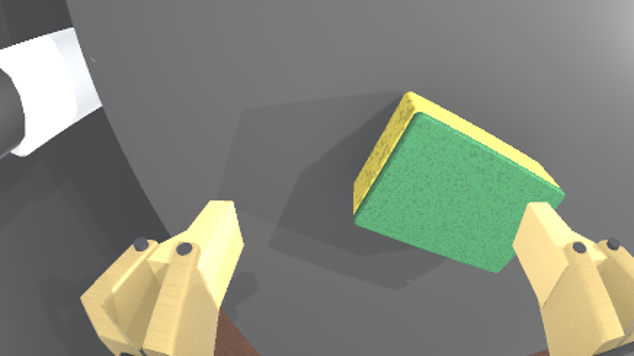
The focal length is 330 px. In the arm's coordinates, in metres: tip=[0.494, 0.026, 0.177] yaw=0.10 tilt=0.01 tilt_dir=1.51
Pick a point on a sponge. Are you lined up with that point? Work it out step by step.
Sponge: pixel (448, 186)
Where the gripper would land: (373, 127)
Gap right in the image ≈ 0.036 m
Gap up in the image ≈ -0.015 m
Image right, in the arm's axes = (cos(yaw), sin(yaw)) = (cos(0.10), sin(0.10)) = (0.995, 0.100)
Image up, in the arm's axes = (-sin(yaw), cos(yaw)) = (-0.100, 0.995)
Move = gap right * image right + gap up * image up = 0.036 * (0.995, 0.100) + (-0.015) * (-0.100, 0.995) = (0.037, -0.011) m
Target = tip + move = (0.494, 0.026) + (0.037, -0.011) = (0.531, 0.015) m
Distance to move = sqrt(0.037^2 + (-0.011)^2) = 0.039 m
Lined up (within 0.02 m)? 0.039 >= 0.02, so no
